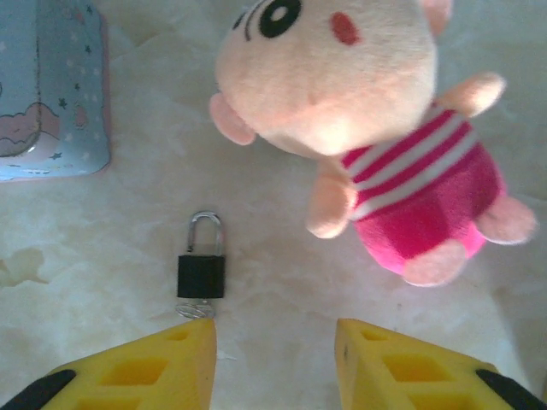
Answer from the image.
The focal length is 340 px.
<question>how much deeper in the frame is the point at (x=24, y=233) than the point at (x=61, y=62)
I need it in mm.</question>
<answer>52 mm.</answer>
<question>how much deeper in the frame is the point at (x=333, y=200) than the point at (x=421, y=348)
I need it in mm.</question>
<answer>100 mm.</answer>
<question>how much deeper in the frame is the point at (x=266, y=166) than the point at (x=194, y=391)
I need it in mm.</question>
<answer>166 mm.</answer>
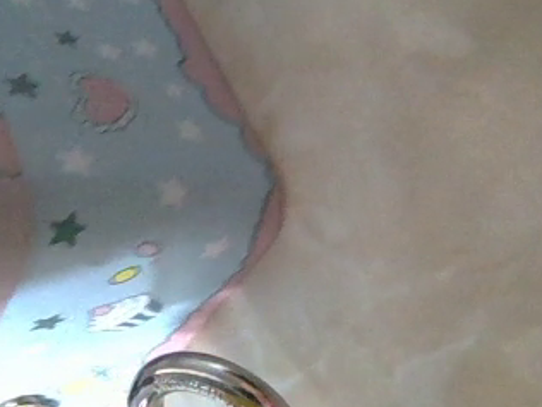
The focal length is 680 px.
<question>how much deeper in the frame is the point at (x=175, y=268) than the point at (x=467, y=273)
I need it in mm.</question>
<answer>30 mm.</answer>
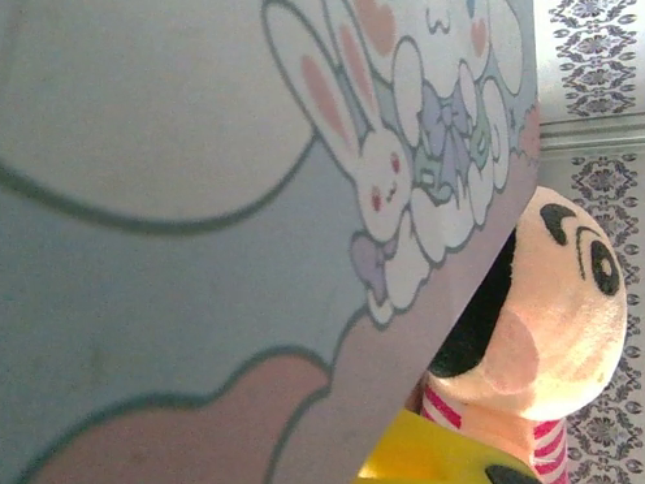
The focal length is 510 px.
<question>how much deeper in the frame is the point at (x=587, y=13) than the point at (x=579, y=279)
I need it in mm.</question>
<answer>306 mm.</answer>
